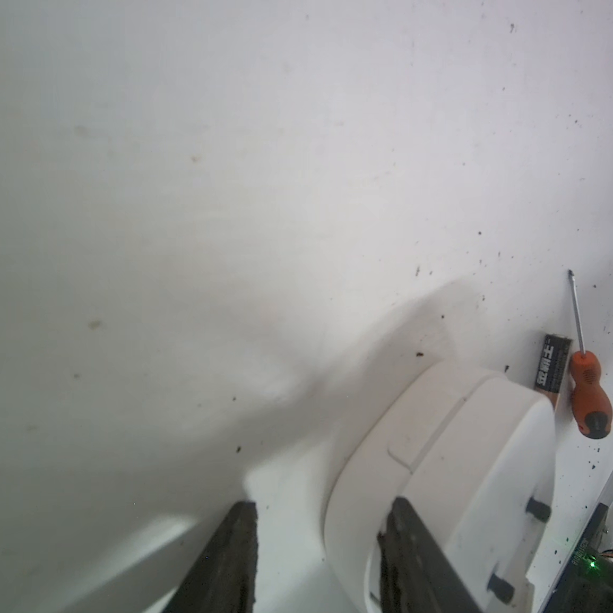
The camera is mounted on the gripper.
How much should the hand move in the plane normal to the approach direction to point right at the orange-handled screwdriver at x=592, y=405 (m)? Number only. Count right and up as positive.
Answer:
(+0.210, -0.097)
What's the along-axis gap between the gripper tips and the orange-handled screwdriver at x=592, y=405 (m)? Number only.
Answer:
0.156
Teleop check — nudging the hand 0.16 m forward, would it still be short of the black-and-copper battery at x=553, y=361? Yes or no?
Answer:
no
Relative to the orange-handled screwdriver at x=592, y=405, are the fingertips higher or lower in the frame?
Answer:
lower
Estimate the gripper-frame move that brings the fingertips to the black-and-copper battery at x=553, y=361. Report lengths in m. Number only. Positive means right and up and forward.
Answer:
(+0.141, -0.035, +0.121)
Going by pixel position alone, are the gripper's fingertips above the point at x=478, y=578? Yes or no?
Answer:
yes
